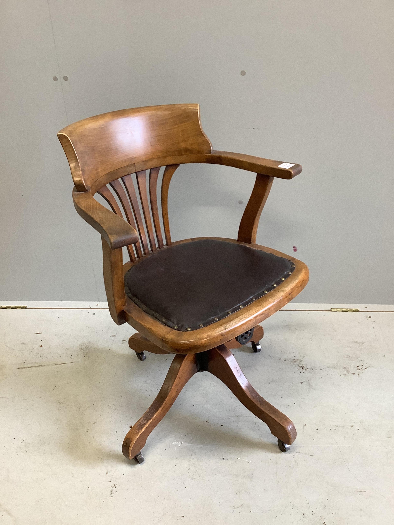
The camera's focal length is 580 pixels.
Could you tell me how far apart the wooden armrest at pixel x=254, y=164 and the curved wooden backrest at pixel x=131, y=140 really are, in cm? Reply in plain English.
Going straight from the wooden armrest at pixel x=254, y=164 to the curved wooden backrest at pixel x=131, y=140 covers 31.5 cm.

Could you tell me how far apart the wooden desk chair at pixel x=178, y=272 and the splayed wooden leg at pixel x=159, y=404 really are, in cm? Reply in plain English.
Going straight from the wooden desk chair at pixel x=178, y=272 to the splayed wooden leg at pixel x=159, y=404 covers 32.7 cm.

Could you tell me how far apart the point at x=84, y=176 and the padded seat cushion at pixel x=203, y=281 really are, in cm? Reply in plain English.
Going straight from the point at x=84, y=176 to the padded seat cushion at pixel x=203, y=281 covers 36.1 cm.

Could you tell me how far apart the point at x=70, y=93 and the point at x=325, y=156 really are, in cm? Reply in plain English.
Going straight from the point at x=70, y=93 to the point at x=325, y=156 covers 76.7 cm.

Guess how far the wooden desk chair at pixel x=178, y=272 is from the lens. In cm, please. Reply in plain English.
In this image, the depth of the wooden desk chair at pixel x=178, y=272 is roughly 137.8 cm.

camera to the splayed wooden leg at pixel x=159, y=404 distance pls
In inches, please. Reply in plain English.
From the lens, the splayed wooden leg at pixel x=159, y=404 is about 55.6 in away.

